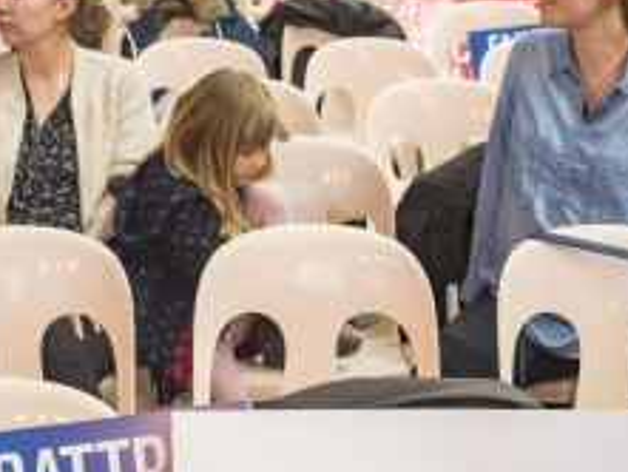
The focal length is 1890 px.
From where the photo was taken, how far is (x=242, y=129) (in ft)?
12.7

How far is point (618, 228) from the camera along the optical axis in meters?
3.72

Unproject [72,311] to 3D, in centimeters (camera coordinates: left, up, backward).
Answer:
(46, -15, -360)

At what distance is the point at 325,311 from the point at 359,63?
248 centimetres

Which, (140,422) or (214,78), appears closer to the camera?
(140,422)

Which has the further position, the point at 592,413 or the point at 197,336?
the point at 197,336

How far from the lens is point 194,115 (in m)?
3.88

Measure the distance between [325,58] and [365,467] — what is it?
156 inches

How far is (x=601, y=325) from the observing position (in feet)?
12.0

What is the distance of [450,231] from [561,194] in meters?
0.43

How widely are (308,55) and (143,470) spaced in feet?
14.8

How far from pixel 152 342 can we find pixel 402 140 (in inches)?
68.3

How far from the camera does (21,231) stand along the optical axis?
359 cm

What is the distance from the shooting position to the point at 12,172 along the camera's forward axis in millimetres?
4156

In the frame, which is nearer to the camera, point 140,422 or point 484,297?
point 140,422

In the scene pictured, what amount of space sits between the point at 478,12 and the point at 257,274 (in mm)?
3433

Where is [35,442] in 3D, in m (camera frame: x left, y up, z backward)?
(0.32, -0.24, -2.17)

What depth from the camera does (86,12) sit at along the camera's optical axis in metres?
5.23

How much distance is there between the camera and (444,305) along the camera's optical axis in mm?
4804

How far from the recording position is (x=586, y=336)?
3.66 meters

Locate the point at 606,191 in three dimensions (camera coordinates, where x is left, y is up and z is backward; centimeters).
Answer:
(-60, 9, -397)
